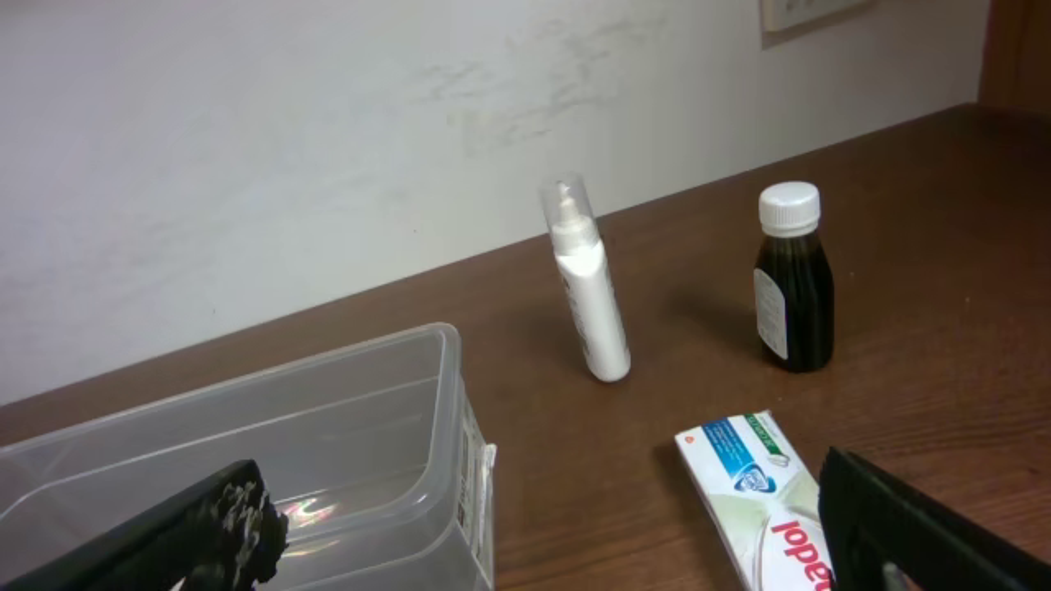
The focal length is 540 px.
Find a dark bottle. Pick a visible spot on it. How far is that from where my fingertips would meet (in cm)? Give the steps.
Where the fingertips would meet: pixel (519, 489), depth ~ 9.5 cm
Dark bottle: pixel (793, 299), depth ~ 30.4 cm
Forward = object depth - fingertip depth = 30.4 - 9.5 = 20.9 cm
Right of the fingertips ~ 15.7 cm
Down from the fingertips ~ -3.1 cm
Distance = sqrt(forward**2 + right**2 + down**2) = sqrt(20.9**2 + 15.7**2 + (-3.1)**2) = 26.3 cm
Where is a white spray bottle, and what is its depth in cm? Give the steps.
Pixel: (587, 296)
Opposite edges: (564, 284), (609, 273)
Size in the image = sqrt((609 - 564)**2 + (284 - 273)**2) = 46 px
Actual size ~ 2.8 cm
Distance = focal length * actual size / size in the image = 540 * 2.8 / 46 = 32.9 cm
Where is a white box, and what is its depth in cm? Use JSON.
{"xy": [764, 491], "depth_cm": 23.7}
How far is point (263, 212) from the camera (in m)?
0.601
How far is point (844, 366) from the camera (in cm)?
32.2
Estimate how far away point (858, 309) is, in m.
0.361
